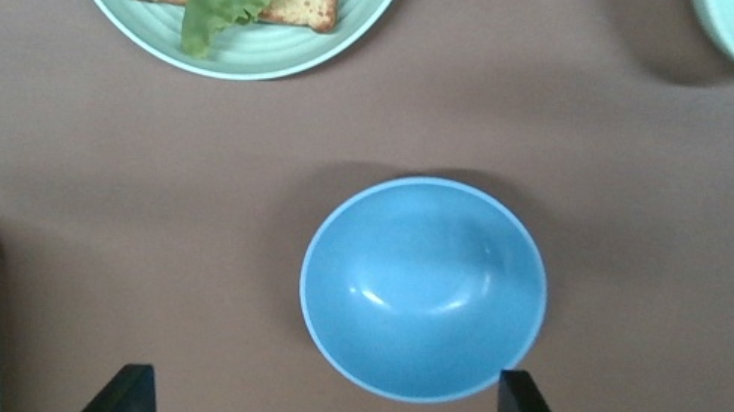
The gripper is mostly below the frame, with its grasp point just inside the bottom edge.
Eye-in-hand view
end effector lateral offset to the blue bowl at (423, 287) ... right: 4.7 centimeters
fingertips to the blue bowl at (423, 287) along approach axis ... 20.1 centimeters
